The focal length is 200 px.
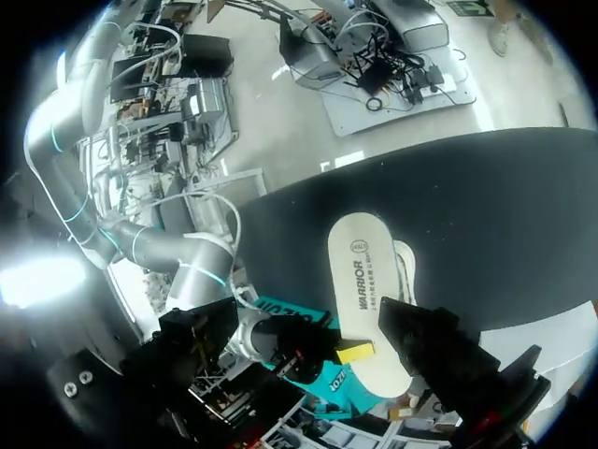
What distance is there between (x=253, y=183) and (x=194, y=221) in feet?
2.21

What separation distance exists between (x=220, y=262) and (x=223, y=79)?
2.04m

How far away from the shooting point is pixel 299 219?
468 millimetres

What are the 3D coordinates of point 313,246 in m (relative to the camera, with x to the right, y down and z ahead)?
(0.009, 0.032, 0.472)

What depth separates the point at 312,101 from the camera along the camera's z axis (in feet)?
3.46

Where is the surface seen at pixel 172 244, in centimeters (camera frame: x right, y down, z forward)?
(-26.5, 2.2, 31.4)

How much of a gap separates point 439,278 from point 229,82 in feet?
7.11

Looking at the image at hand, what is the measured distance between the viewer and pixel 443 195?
0.848 feet

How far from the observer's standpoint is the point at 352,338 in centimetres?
19.8

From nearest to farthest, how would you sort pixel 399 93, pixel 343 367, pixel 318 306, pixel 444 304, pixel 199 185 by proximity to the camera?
1. pixel 444 304
2. pixel 343 367
3. pixel 318 306
4. pixel 399 93
5. pixel 199 185

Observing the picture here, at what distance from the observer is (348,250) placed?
18.0cm

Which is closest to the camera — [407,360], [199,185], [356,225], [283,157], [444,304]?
[407,360]

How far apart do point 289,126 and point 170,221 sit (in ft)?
4.15

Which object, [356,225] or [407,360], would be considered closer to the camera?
[407,360]

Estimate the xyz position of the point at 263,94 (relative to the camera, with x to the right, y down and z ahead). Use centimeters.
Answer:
(-35.9, -108.6, 124.6)

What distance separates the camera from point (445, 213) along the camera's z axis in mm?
266

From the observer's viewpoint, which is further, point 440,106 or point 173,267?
point 440,106

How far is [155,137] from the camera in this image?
2253 mm

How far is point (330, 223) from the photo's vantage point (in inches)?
16.44

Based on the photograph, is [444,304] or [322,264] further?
[322,264]

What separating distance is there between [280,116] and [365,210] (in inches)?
48.54

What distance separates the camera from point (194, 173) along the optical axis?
2392 mm

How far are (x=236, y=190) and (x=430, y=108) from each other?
1.70 m
